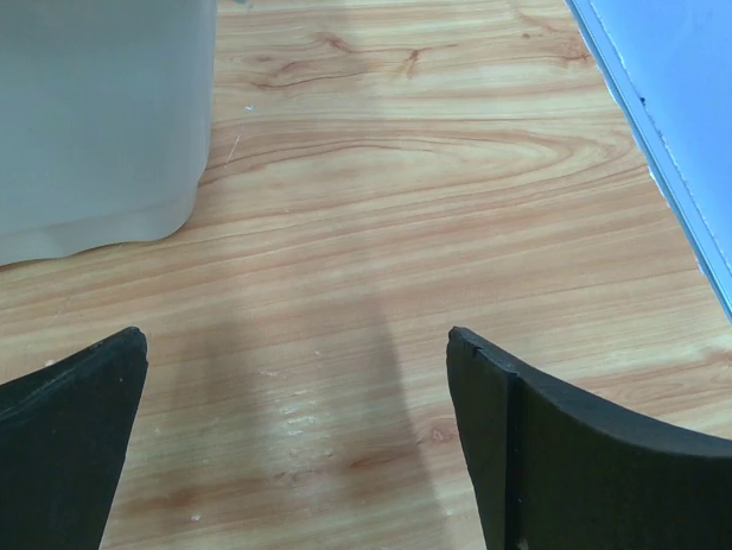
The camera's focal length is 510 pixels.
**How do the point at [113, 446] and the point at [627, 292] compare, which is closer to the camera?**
the point at [113, 446]

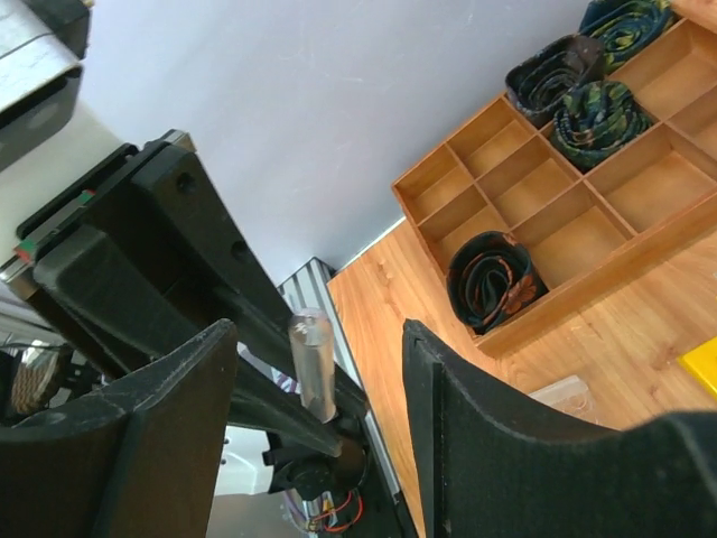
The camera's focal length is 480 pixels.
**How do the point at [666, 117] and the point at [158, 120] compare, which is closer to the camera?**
the point at [666, 117]

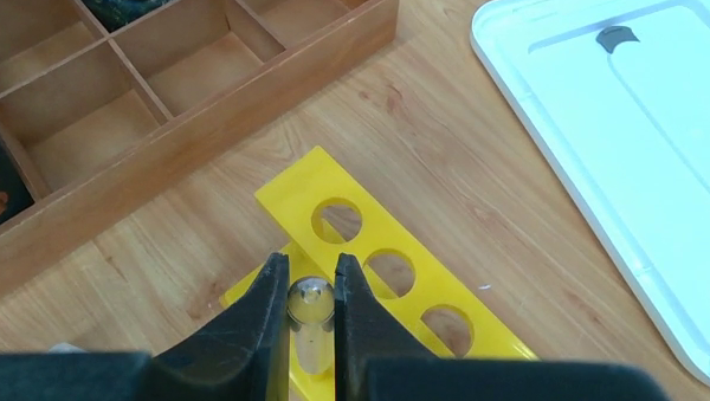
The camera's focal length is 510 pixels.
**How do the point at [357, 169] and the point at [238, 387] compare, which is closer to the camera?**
the point at [238, 387]

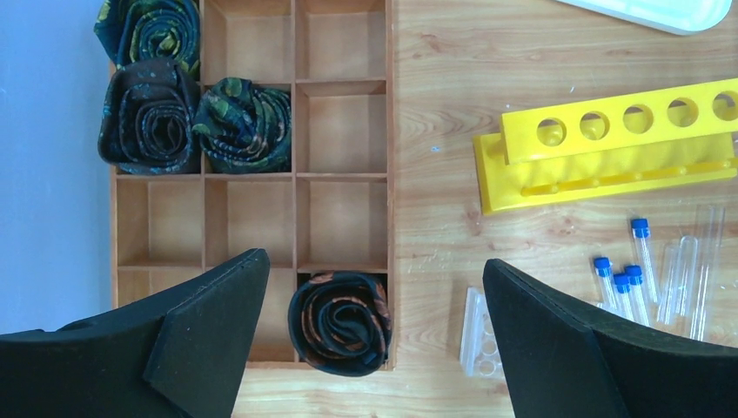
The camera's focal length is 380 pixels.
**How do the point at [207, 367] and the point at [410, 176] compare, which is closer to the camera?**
the point at [207, 367]

